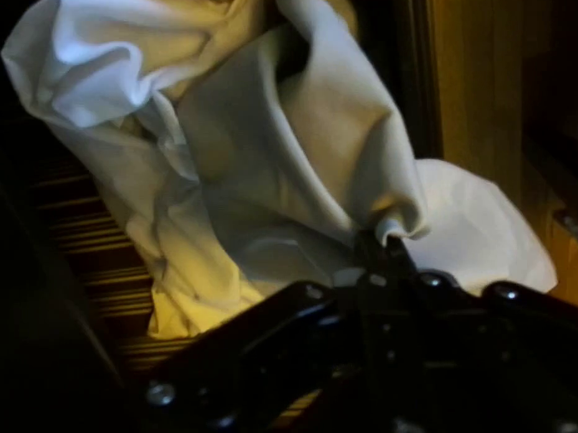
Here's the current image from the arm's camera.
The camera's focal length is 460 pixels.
The spot at <471, 31> sits 109.1 centimetres from the camera.
Along the camera's viewing axis, the spot at <322, 127> is 17.7 centimetres out.
Of the spot at <572, 246> and the spot at <173, 281>, the more distant from the viewpoint is the spot at <572, 246>.
The Euclidean distance from the spot at <471, 78> to the spot at <572, 246> measures 60.5 centimetres.
The distance from the camera to the spot at <157, 320> is 50.0 centimetres.
Along the optical axis, the spot at <471, 78> is offset behind the spot at <209, 56> by 91.5 centimetres.
As the crow flies, the spot at <157, 320> to the spot at <173, 281> is 18.7 centimetres.
